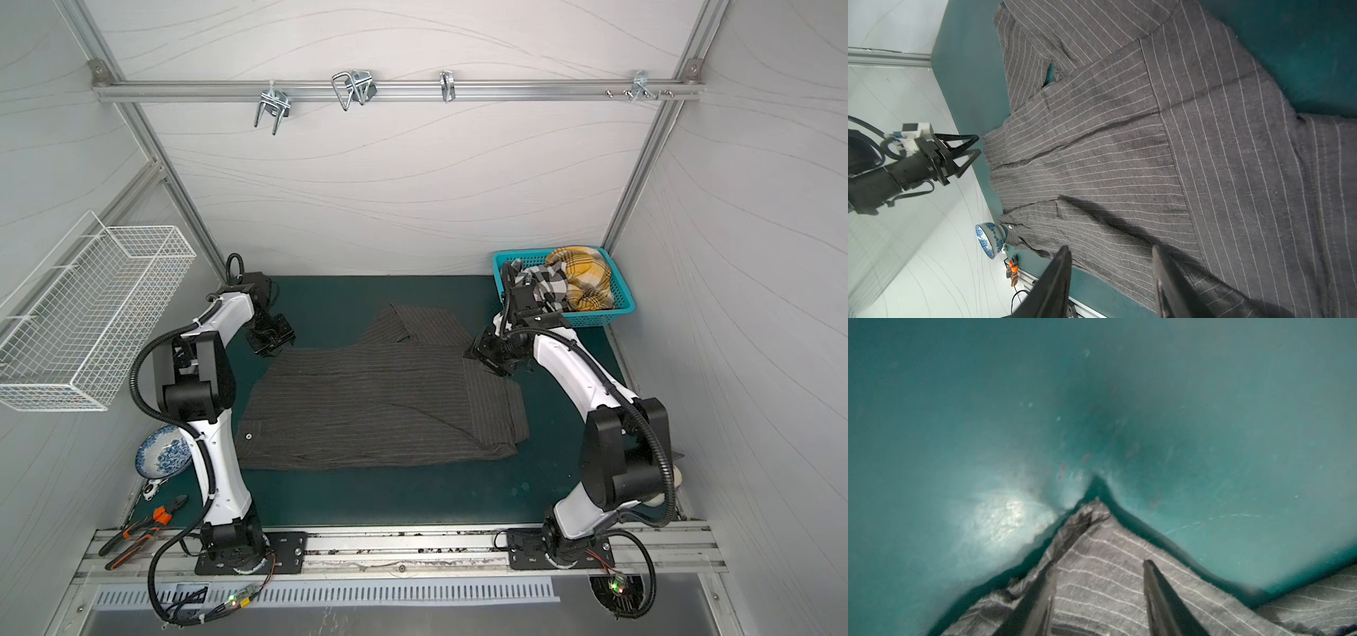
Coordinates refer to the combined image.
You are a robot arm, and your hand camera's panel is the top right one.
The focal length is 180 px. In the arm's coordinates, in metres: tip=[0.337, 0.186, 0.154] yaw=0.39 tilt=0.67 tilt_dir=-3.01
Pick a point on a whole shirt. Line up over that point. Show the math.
Whole shirt: at (1123, 138)
Going straight down, the gripper lands at: (1178, 171)
Gap right in the picture: about -0.071 m
Gap up in the picture: about 0.026 m
Picture right, in the arm's axes = (cos(yaw), sin(yaw)) = (cos(0.39), sin(0.39)) = (0.925, 0.380)
Picture up, in the arm's axes = (-sin(yaw), cos(yaw)) = (-0.380, 0.925)
Move = gap right * picture right + gap up * picture up = -0.071 * (0.925, 0.380) + 0.026 * (-0.380, 0.925) = (-0.076, -0.003) m
Goal = tip + move = (0.337, 0.186) + (-0.076, -0.003) = (0.261, 0.183) m
Length of the move = sqrt((-0.076)^2 + (-0.003)^2) = 0.076 m
Lined up to begin with (within 0.02 m)? 0.076 >= 0.02, so no
